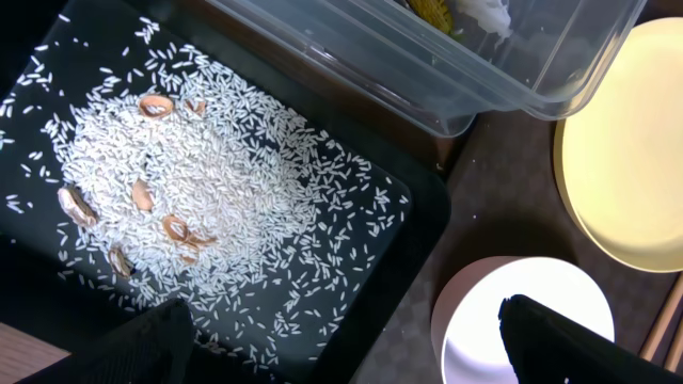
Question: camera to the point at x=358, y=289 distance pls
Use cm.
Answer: 24.4 cm

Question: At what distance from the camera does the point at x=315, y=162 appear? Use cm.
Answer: 23.2 cm

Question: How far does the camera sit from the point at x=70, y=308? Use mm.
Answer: 210 mm

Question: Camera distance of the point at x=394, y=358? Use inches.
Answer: 10.0 in

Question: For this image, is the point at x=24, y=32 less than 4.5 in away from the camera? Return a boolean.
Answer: false

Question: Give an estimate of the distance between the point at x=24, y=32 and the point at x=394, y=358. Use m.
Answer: 0.311 m

